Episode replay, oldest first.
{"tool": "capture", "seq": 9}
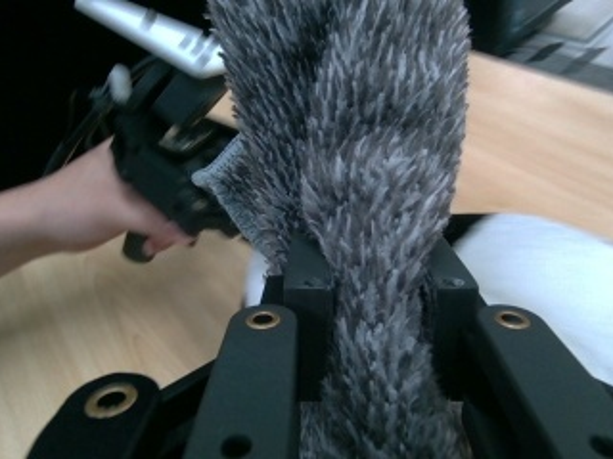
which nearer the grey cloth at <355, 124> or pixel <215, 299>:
the grey cloth at <355, 124>
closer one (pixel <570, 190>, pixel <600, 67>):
pixel <570, 190>
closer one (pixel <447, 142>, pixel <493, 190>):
pixel <447, 142>
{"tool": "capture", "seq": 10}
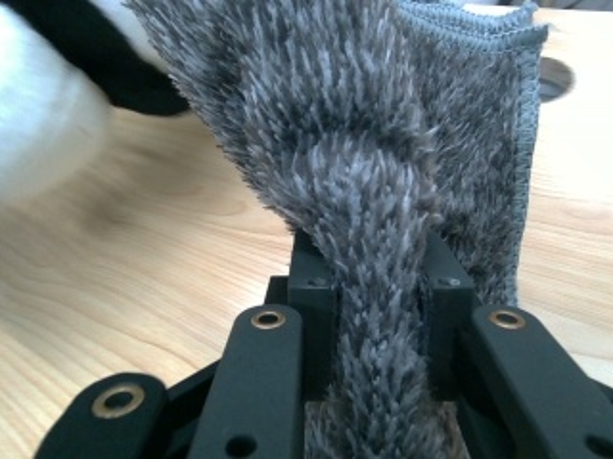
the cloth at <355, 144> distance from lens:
0.071 m
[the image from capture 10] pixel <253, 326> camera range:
0.068 m
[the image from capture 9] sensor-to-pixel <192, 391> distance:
0.066 m
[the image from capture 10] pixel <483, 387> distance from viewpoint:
0.062 m
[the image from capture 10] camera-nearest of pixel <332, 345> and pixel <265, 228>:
pixel <332, 345>
